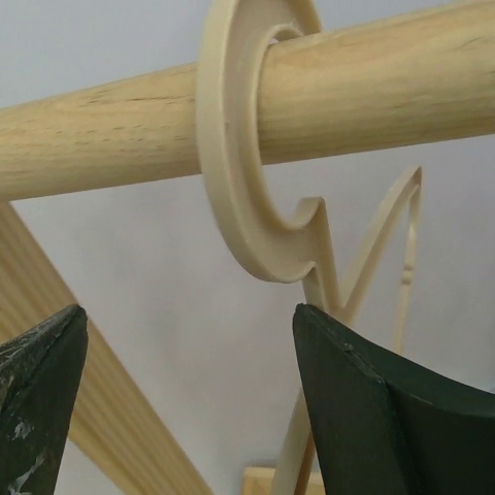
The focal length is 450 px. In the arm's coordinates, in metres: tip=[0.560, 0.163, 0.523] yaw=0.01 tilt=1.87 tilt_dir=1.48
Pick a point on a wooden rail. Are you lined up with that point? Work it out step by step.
Wooden rail: pixel (77, 135)
Where the gripper would land if lowered straight down: (192, 311)
Error right in the picture ~ -0.010 m
Error up in the picture ~ -0.002 m
Picture right, in the arm's axes = (cos(yaw), sin(yaw)) = (cos(0.01), sin(0.01)) = (1.000, 0.010)
Picture up, in the arm's axes = (-sin(yaw), cos(yaw)) = (-0.010, 1.000)
Move = error right * picture right + error up * picture up = -0.010 * (1.000, 0.010) + (-0.002) * (-0.010, 1.000) = (-0.010, -0.002) m
New position = tip + move = (0.560, 0.163) + (-0.010, -0.002) = (0.550, 0.161) m
Distance to move = sqrt((-0.010)**2 + (-0.002)**2) = 0.010 m
Lined up (within 0.02 m)? 0.010 < 0.02, so yes
